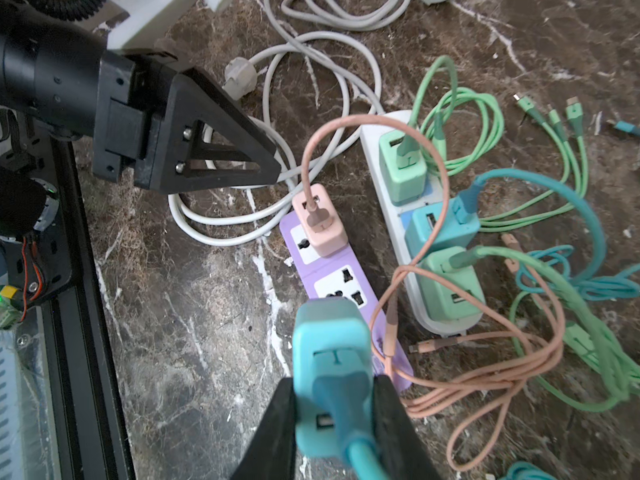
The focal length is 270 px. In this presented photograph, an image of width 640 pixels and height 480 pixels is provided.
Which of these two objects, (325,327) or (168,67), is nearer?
(325,327)

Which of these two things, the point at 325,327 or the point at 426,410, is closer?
the point at 325,327

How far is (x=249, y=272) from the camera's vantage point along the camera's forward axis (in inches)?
10.56

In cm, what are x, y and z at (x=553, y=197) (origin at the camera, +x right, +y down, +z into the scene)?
(21.4, -3.7, 23.3)

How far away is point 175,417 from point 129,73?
0.25 m

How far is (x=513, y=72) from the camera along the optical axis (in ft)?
0.89

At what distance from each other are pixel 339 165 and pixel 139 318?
0.808 ft

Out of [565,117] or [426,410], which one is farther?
[565,117]

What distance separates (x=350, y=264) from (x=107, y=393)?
25.1 cm

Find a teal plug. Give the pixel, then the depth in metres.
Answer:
(332, 341), 0.086 metres

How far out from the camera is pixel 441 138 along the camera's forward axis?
21.7 cm

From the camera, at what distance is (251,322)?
25.5 cm

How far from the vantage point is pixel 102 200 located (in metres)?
0.33

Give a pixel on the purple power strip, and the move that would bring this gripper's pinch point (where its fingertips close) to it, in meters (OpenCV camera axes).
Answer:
(403, 365), offset (0.057, 0.036, 0.100)

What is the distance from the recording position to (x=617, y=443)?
0.18 metres

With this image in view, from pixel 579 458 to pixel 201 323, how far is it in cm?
31.8

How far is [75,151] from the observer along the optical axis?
0.35 meters

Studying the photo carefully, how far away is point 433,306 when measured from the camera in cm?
17.9

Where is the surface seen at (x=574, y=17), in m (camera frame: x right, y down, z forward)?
(0.280, -0.229, 0.276)
